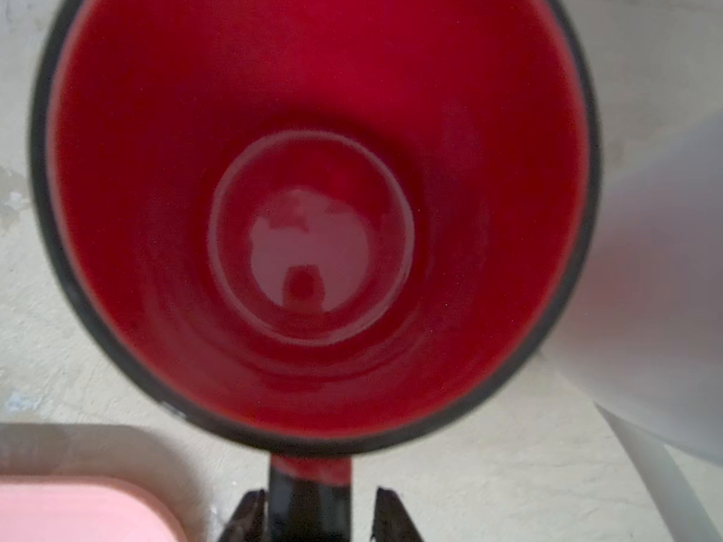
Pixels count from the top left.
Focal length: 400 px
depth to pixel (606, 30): 173 mm
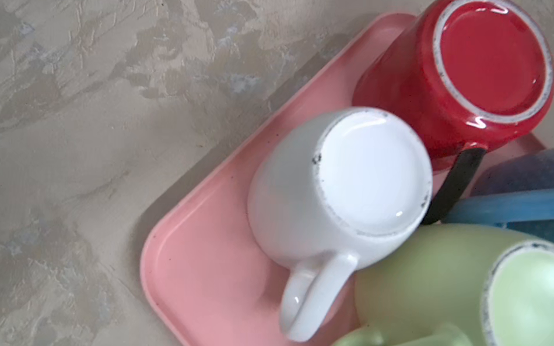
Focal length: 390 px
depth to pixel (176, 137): 257 mm
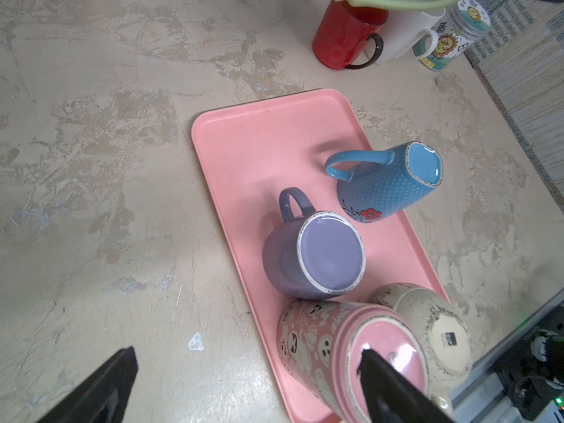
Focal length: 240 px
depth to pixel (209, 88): 333 mm
